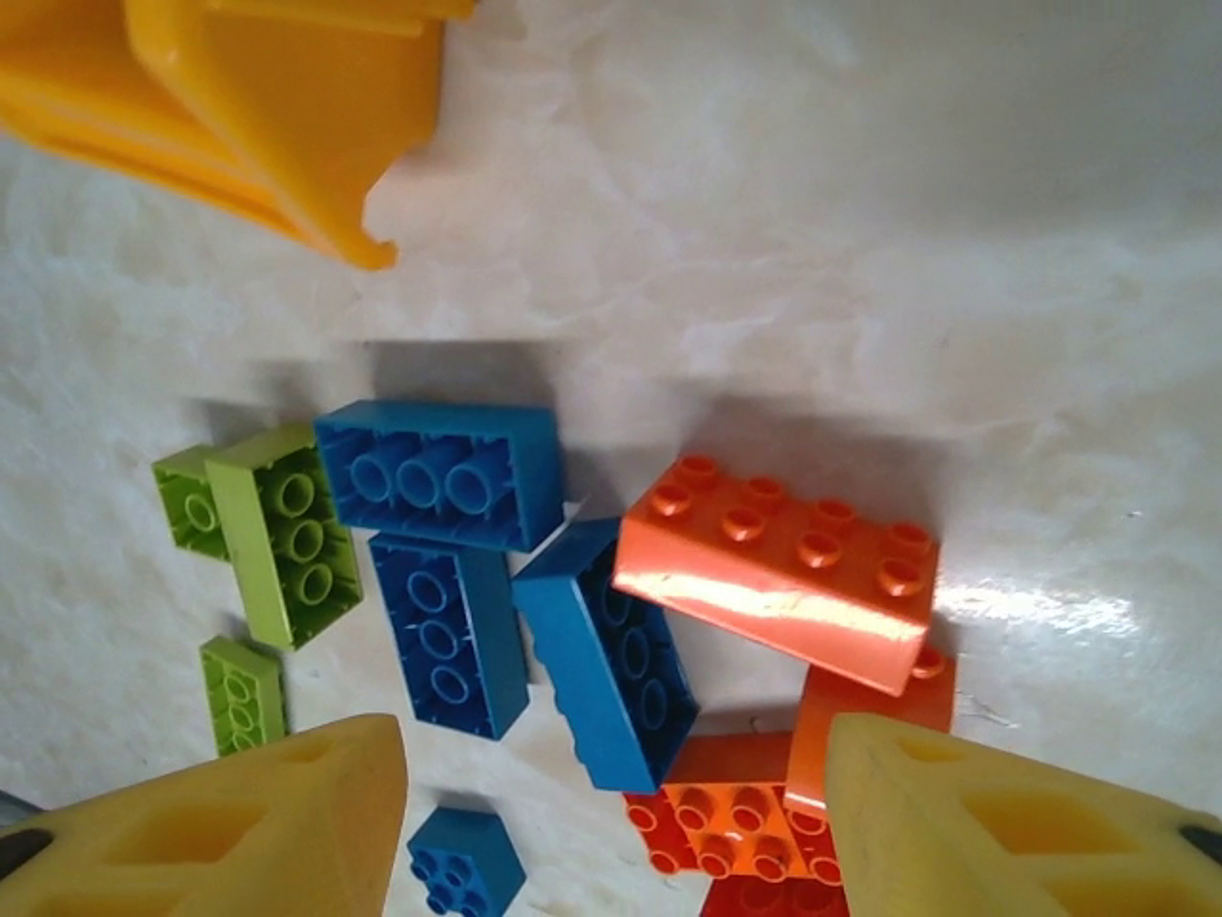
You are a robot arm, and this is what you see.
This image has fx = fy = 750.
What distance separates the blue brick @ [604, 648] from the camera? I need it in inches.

Its depth is about 7 inches.

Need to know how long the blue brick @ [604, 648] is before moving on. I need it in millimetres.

67 millimetres.

